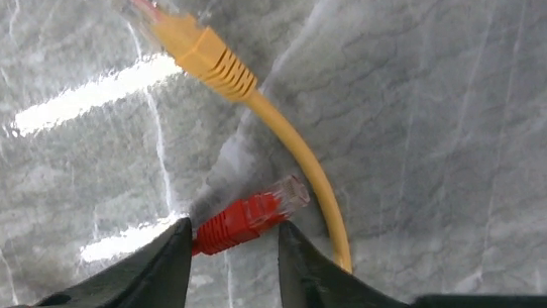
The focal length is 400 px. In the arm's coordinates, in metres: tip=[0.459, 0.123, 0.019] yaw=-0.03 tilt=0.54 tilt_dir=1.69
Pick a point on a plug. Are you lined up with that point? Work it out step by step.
Plug: pixel (255, 210)
Where the gripper would land: (233, 229)
Offset right in the image ≈ 0.010 m
Offset up in the image ≈ 0.013 m
Image right, in the arm's axes = (cos(yaw), sin(yaw)) = (cos(-0.03), sin(-0.03)) = (1.000, -0.030)
Image up, in the arm's axes = (-sin(yaw), cos(yaw)) = (0.030, 1.000)
Move = offset right × image right + offset up × image up = 0.010 × (1.000, -0.030) + 0.013 × (0.030, 1.000) = (0.010, 0.013) m
New position = tip + move = (0.459, 0.123) + (0.010, 0.013) = (0.469, 0.136) m
Length of the move = √(0.010² + 0.013²) = 0.016 m
Lined up (within 0.02 m)? 0.016 < 0.02, so yes
